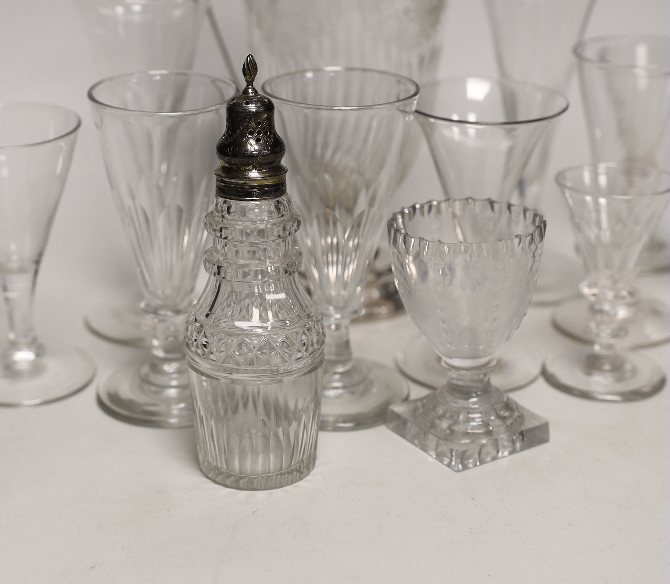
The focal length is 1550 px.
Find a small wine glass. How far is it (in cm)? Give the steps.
Pixel: (467, 323)
Edges: (465, 200), (469, 467)
Size in pixels = √((469 − 465)² + (467 − 200)²) = 267 px
True size ≈ 10.4 cm
Depth = focal length × true size ÷ size in pixels = 1550 × 10.4 ÷ 267 = 60.4 cm
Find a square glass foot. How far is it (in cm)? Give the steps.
Pixel: (471, 448)
Edges: (386, 425), (547, 441)
Size in pixels = √((547 − 386)² + (441 − 425)²) = 162 px
True size ≈ 6.4 cm
Depth = focal length × true size ÷ size in pixels = 1550 × 6.4 ÷ 162 = 61.2 cm
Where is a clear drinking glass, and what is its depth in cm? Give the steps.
Pixel: (343, 212)
Edges: (337, 67), (351, 429)
Size in pixels = √((351 − 337)² + (429 − 67)²) = 362 px
True size ≈ 14.7 cm
Depth = focal length × true size ÷ size in pixels = 1550 × 14.7 ÷ 362 = 62.9 cm
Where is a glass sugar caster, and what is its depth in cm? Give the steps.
Pixel: (253, 317)
Edges: (250, 55), (257, 488)
Size in pixels = √((257 − 250)² + (488 − 55)²) = 433 px
True size ≈ 15.9 cm
Depth = focal length × true size ÷ size in pixels = 1550 × 15.9 ÷ 433 = 56.9 cm
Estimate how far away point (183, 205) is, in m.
0.63
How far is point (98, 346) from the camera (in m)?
0.71
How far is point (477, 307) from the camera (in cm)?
58.9
